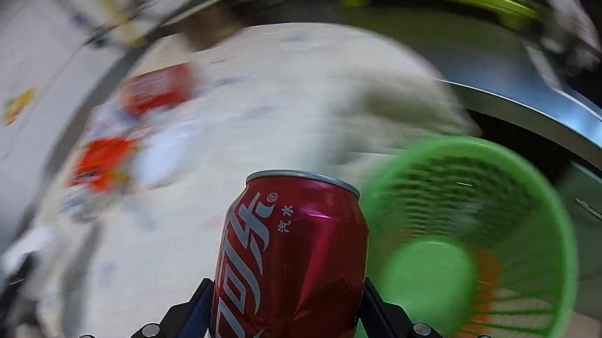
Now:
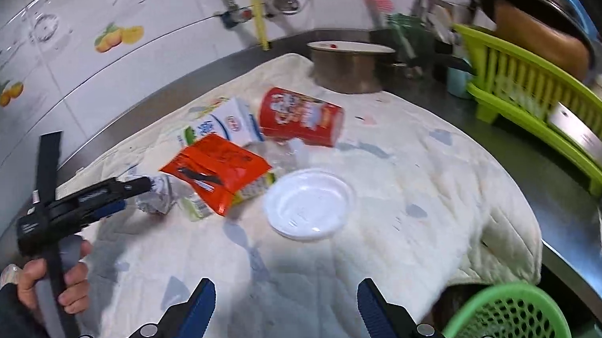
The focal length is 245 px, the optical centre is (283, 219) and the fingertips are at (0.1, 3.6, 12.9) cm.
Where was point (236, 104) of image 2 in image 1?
[107, 107]
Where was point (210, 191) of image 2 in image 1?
[98, 180]
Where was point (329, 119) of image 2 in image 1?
[177, 78]
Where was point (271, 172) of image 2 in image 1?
[132, 145]
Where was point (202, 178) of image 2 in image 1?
[91, 174]
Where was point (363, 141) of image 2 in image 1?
[220, 78]
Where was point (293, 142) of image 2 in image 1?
[155, 111]
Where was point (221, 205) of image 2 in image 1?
[109, 187]
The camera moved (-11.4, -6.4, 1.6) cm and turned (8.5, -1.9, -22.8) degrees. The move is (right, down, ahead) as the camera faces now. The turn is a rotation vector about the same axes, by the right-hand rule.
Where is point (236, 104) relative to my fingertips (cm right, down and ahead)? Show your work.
In image 1: (107, 107)
Lens distortion: too large to triangulate
Estimated depth ≈ 26.9 cm
Right of the camera ≈ -5.7 cm
Down from the camera ≈ -13.9 cm
From the fingertips = (right, down, depth) − fingertips = (-5.7, -13.9, 26.9) − (0.1, 3.6, 12.9) = (-5.8, -17.5, 14.0) cm
Would closing now pinch that exact spot? no
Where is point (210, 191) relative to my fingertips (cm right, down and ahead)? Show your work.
In image 1: (98, 180)
Lens distortion: too large to triangulate
Estimated depth ≈ 22.2 cm
Right of the camera ≈ -6.8 cm
Down from the camera ≈ -2.6 cm
From the fingertips = (right, down, depth) − fingertips = (-6.8, -2.6, 22.2) − (0.1, 3.6, 12.9) = (-6.9, -6.2, 9.3) cm
Would closing now pinch that exact spot? no
